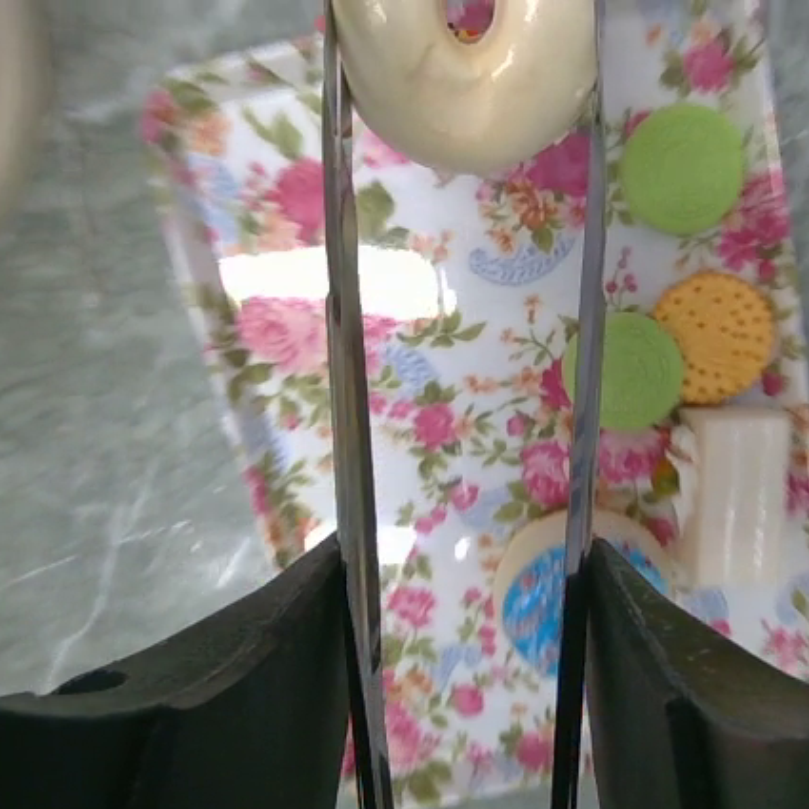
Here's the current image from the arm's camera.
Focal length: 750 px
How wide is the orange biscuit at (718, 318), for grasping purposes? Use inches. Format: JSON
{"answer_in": 1.4}
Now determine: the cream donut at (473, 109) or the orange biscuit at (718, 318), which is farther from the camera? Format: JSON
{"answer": "orange biscuit"}
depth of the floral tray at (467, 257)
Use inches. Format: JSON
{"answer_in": 10.9}
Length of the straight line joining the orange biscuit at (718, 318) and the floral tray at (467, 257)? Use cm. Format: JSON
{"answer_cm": 9.5}
